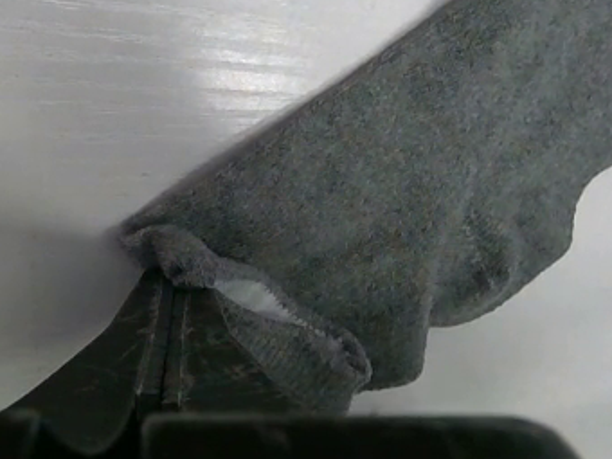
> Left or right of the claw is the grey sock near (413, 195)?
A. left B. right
B. right
